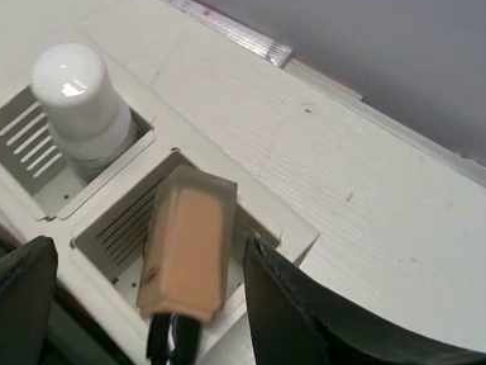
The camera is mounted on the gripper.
Prompt: If objects are stored in an array ordered by image column, with index 0 at the left, which gets the last index: the white bottle at 75,98 or the tan bottle at 194,243?
1. the tan bottle
2. the white bottle
Response: 1.

Prompt: To make the white bottle at 75,98 bump the tan bottle at 194,243 by a sideways shove, should the shove go rightward or leftward, as the camera sees it?
1. rightward
2. leftward
Response: 1.

